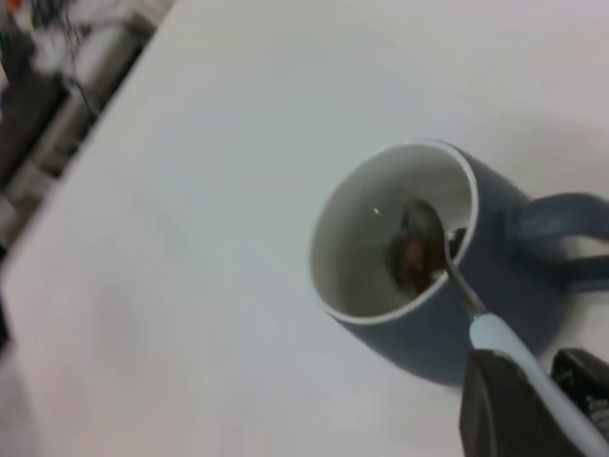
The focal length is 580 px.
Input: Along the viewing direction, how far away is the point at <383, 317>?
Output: Around 20.3 cm
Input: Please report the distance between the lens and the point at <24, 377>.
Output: Around 57.9 cm
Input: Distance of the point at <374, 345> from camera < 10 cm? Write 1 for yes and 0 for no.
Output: 0
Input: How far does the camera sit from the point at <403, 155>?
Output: Around 23.4 cm
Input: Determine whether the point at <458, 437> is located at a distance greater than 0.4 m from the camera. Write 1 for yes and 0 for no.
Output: 0
